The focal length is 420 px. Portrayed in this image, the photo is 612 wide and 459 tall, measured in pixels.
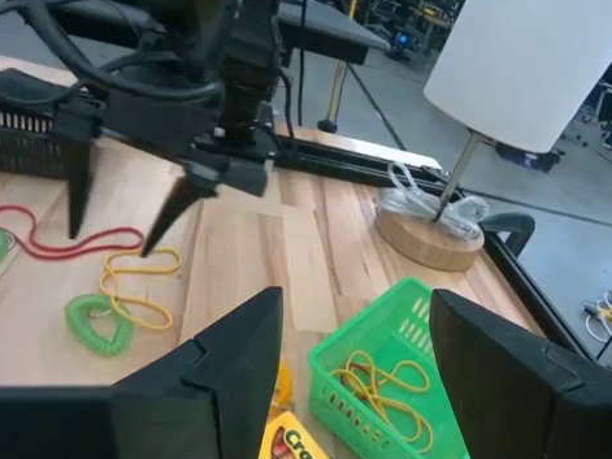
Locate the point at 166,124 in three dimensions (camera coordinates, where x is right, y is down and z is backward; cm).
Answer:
(-8.2, -6.2, -25.3)

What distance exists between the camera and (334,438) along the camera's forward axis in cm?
29.1

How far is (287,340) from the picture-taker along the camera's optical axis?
354 millimetres

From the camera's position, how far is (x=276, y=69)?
0.535 metres

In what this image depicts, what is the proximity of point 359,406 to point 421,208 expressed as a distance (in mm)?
308

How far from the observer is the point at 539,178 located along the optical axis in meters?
3.762

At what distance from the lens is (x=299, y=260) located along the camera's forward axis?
44.7 centimetres

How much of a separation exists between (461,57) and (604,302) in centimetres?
238.5

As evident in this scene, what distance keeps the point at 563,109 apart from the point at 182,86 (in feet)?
1.173

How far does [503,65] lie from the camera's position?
1.295 feet

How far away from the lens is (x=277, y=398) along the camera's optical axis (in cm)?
30.4

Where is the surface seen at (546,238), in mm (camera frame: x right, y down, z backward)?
(1609, 60, -2736)

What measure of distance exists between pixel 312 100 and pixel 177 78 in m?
3.165

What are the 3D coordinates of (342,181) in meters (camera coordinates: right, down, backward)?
(0.055, -0.072, -0.635)

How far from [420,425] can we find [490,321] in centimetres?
26.8

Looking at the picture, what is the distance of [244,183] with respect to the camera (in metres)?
0.320

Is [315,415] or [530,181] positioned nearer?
[315,415]

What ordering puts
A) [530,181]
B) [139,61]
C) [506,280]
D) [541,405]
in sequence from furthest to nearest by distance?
1. [530,181]
2. [506,280]
3. [139,61]
4. [541,405]

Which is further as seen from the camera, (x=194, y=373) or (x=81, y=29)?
(x=81, y=29)

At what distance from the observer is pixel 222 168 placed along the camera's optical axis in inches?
12.89

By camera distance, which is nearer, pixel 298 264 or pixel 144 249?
pixel 144 249

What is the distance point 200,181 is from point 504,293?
1.268 feet

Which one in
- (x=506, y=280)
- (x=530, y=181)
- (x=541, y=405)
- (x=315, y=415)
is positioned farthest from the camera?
(x=530, y=181)
